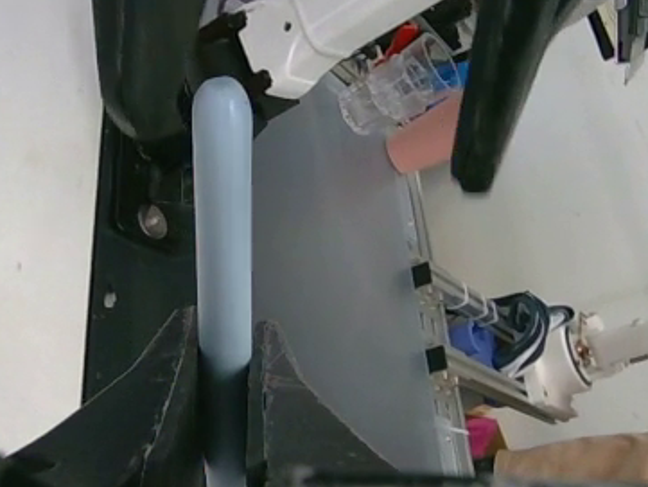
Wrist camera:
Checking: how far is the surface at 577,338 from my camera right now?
111.7 cm.
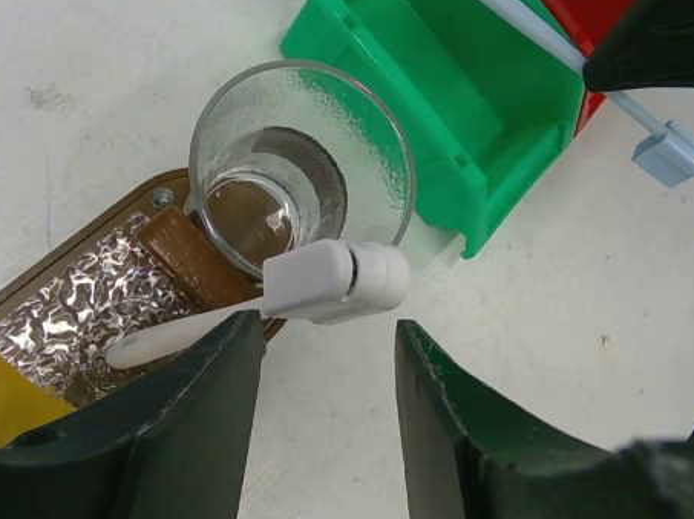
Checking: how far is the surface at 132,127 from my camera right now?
32.4 cm.
